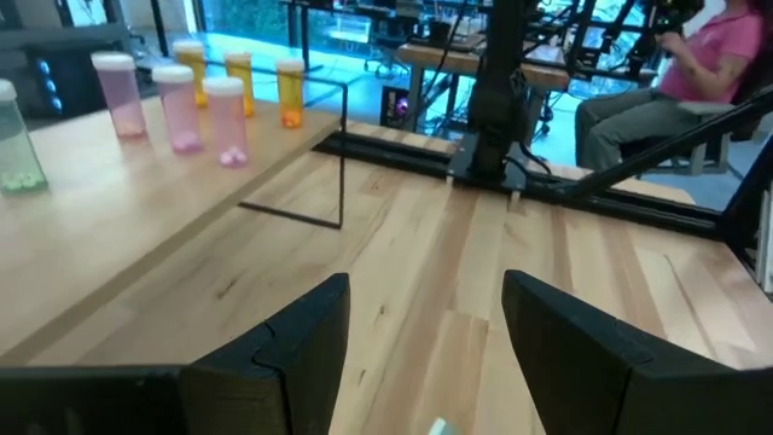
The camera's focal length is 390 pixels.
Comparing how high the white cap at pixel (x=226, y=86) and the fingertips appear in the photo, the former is higher.
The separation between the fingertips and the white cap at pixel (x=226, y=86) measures 8.9 inches.
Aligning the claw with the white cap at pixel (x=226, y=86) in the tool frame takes 4.8 inches to the left and 2.0 inches up.
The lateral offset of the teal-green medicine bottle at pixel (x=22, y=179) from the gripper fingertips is 9.2 inches to the left.
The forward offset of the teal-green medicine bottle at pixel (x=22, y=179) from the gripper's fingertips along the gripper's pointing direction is 5.2 inches.
